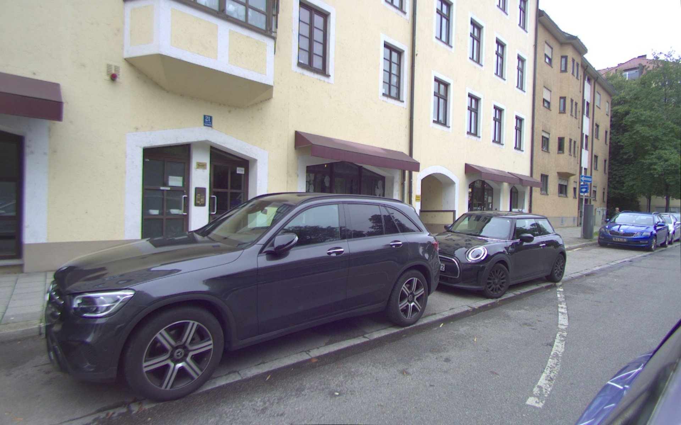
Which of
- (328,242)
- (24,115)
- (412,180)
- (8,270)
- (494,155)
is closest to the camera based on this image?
(328,242)

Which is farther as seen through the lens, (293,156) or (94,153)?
(293,156)

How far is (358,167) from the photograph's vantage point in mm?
12605

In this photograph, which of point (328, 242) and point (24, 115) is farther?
point (24, 115)

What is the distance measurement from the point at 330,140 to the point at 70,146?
609 centimetres

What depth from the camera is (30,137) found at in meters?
6.08

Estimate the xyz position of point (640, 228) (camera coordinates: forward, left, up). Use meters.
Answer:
(13.53, -11.71, -0.76)

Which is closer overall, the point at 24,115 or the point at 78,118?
the point at 24,115

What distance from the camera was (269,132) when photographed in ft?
30.3

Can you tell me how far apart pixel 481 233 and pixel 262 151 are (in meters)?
5.58

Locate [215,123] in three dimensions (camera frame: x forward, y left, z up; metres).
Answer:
(8.27, 2.84, 1.92)

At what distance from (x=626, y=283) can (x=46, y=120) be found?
452 inches

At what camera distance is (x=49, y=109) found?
5.65 m

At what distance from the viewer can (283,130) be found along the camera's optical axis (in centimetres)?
954

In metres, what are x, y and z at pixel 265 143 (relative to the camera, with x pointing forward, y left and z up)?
(9.17, 1.84, 1.64)

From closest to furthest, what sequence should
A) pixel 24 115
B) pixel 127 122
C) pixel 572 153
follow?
pixel 24 115 < pixel 127 122 < pixel 572 153

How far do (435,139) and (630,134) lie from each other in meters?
37.1

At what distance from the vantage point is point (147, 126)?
7309mm

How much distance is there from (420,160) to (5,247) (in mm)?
11054

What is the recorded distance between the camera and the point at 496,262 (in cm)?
592

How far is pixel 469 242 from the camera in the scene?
616cm

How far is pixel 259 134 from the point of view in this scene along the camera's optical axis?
9.05 meters

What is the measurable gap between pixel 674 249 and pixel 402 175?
11.4 meters
